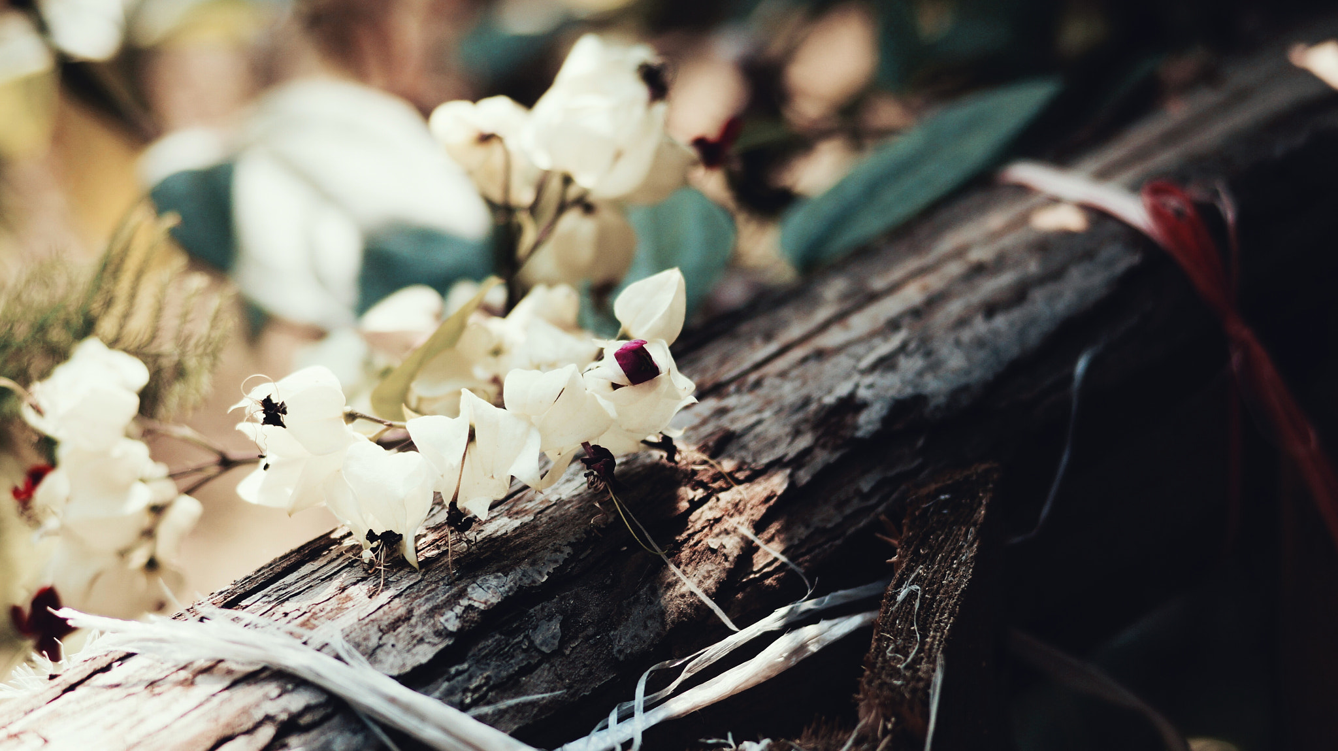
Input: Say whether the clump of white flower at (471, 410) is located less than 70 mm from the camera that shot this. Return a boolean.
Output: False
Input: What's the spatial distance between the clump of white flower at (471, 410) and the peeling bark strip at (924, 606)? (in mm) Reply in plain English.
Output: ~91 mm
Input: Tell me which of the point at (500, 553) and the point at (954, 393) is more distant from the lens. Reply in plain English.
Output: Looks like the point at (954, 393).
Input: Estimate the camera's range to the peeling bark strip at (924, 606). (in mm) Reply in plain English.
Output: Looks like 163 mm.
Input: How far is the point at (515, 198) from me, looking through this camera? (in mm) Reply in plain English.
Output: Looks like 228 mm.
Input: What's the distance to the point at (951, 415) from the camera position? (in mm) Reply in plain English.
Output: It's 208 mm away.
